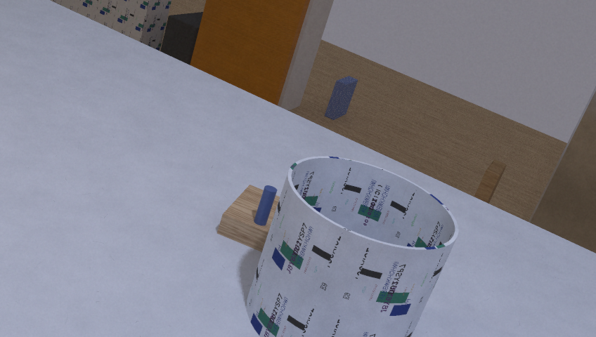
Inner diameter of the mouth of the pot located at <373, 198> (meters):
0.182
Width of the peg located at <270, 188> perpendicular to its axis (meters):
0.017
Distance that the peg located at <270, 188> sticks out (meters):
0.050
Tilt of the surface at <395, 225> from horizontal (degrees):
90
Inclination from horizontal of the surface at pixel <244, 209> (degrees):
0
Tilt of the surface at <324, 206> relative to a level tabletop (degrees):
90
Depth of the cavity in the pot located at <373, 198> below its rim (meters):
0.162
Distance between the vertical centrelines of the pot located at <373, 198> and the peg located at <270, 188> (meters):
0.165
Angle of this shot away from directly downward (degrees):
67
